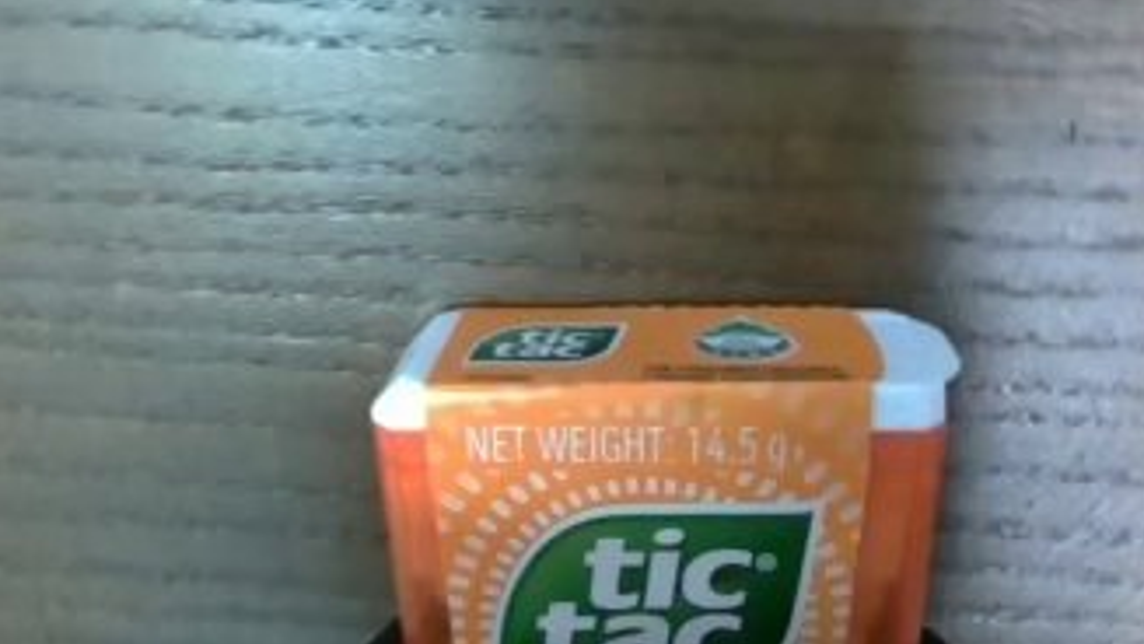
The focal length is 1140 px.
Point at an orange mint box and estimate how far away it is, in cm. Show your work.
Position in the image: (659, 463)
Edge pixels: (400, 605), (921, 605)
Size in the image = 921 - 400 = 521 px
Real size ≈ 3.5 cm
Depth = focal length · real size / size in the image = 1140 · 3.5 / 521 = 7.7 cm
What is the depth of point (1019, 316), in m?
0.09
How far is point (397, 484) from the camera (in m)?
0.07
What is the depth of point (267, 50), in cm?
8.0
